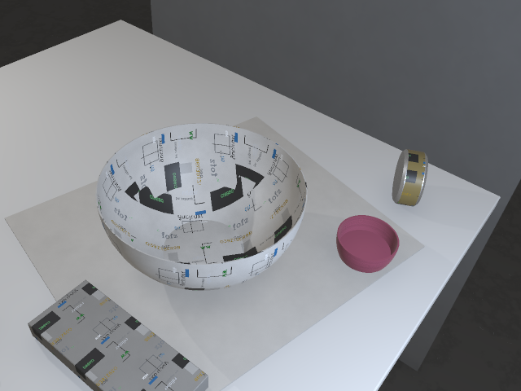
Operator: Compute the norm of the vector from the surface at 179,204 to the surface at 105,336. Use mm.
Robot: 230
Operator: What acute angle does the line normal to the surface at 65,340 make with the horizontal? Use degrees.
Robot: 90
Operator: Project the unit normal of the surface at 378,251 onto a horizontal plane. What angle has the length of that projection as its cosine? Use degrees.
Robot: 90
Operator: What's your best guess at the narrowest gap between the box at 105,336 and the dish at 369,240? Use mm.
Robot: 249
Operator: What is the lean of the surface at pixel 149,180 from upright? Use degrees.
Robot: 29
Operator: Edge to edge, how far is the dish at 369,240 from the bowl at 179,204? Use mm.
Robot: 74
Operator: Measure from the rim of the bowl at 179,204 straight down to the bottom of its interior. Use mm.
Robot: 120
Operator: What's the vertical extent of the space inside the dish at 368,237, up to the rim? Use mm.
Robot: 24
